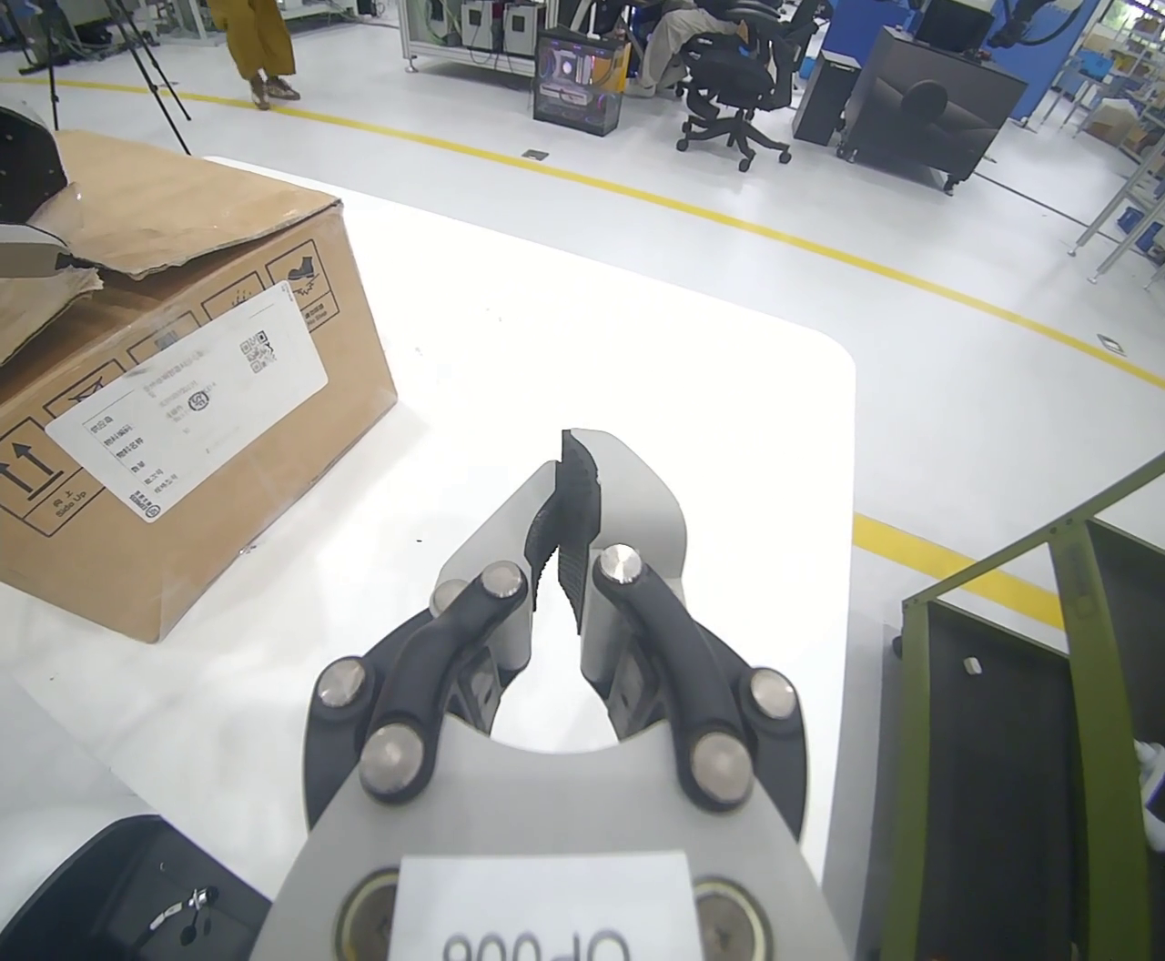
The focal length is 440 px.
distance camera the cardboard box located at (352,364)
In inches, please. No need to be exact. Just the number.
12
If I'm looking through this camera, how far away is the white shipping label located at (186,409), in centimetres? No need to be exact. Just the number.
22
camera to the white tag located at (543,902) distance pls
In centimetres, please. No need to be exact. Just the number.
4
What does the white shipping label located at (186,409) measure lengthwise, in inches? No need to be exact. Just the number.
5
